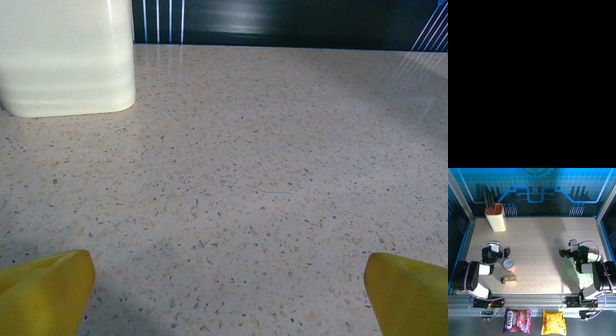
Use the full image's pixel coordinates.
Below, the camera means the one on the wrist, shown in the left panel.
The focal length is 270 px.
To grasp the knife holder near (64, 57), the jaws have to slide left.
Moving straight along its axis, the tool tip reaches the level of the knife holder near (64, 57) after 166 millimetres.
